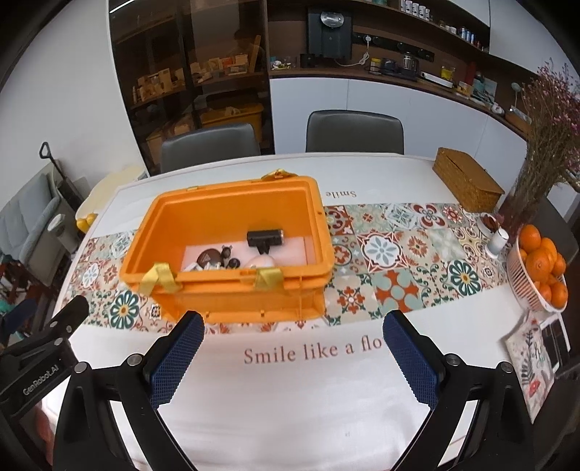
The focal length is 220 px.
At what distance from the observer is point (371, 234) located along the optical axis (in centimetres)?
47.3

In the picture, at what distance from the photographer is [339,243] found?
18.05 inches

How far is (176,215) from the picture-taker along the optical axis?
380mm

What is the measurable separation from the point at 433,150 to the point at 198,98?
167.4 centimetres

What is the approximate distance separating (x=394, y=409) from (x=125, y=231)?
75.5cm

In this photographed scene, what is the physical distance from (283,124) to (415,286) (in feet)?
3.30

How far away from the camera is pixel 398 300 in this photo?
0.37m

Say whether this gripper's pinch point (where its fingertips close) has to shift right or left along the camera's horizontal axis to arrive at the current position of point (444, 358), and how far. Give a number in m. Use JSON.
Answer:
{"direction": "right", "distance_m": 0.059}

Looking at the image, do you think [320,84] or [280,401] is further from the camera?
[320,84]

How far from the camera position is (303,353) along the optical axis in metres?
0.32

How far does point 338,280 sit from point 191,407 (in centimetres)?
33.9

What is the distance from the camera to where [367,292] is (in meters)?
0.38

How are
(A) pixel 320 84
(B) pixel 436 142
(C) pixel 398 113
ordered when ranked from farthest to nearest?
(B) pixel 436 142 → (C) pixel 398 113 → (A) pixel 320 84

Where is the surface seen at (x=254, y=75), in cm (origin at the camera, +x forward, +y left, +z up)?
(91.4, 21.0, 92.8)

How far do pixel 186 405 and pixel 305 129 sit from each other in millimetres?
1211

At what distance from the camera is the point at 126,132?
1.15 meters

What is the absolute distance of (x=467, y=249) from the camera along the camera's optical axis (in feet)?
1.42

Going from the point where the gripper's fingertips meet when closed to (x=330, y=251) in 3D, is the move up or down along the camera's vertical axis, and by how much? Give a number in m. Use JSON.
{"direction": "up", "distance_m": 0.034}

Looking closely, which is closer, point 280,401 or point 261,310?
point 280,401

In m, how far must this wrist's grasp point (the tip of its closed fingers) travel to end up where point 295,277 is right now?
0.12

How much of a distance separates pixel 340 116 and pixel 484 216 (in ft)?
1.92

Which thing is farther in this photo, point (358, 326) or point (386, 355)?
point (358, 326)

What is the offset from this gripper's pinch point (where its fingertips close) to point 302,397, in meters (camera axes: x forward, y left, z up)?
(0.146, -0.012, -0.179)

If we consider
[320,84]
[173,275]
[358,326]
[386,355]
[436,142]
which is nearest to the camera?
[173,275]

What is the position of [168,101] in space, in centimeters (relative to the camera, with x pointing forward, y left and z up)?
(103.3, 80.3, 95.5)

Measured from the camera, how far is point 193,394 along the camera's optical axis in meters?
0.27

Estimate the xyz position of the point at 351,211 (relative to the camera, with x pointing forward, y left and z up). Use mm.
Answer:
(522, -140, 93)
